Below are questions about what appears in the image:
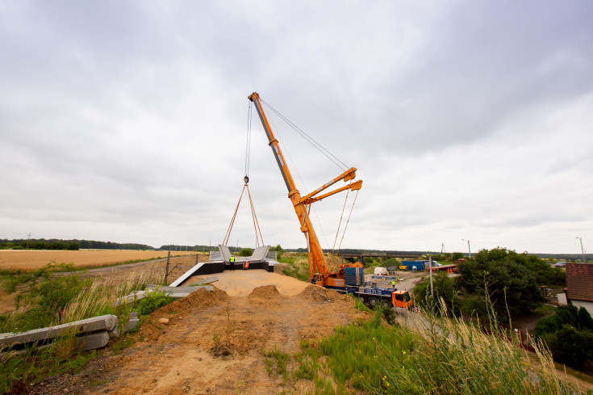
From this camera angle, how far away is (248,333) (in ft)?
25.6

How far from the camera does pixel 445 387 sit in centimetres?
366

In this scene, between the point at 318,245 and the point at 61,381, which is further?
the point at 318,245

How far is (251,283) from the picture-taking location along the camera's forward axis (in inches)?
625

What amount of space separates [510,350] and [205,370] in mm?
5692

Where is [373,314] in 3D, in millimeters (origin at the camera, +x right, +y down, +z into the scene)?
(3114, 4753, 10469)

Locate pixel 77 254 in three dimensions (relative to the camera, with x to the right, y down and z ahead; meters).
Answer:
(-48.25, 12.60, 56.66)

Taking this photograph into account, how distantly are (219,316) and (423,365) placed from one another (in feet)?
24.1

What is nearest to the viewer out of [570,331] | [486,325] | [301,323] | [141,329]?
[141,329]

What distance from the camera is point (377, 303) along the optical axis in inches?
706

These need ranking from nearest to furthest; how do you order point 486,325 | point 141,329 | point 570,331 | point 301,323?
point 141,329 < point 301,323 < point 570,331 < point 486,325

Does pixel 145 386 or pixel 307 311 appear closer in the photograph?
pixel 145 386

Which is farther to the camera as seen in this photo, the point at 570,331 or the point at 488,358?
the point at 570,331

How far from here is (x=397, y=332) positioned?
297 inches

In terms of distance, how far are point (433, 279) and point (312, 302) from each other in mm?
19303

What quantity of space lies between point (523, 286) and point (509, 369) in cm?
2821

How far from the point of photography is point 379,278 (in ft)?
175

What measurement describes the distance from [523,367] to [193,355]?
660 centimetres

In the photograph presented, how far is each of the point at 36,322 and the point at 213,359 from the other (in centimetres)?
488

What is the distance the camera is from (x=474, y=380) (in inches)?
131

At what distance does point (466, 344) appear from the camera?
14.1 ft

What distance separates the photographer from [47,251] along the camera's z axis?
59.6 m

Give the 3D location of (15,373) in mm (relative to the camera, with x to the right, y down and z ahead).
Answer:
(-5133, 3216, 4711)
